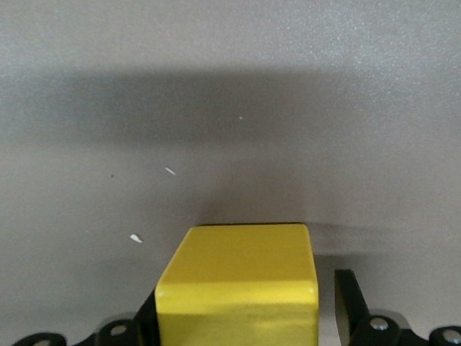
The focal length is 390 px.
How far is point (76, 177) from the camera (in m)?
0.157
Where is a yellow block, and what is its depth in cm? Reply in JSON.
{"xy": [237, 288], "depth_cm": 11.4}
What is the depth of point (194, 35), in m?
0.147
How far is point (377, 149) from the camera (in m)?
0.155
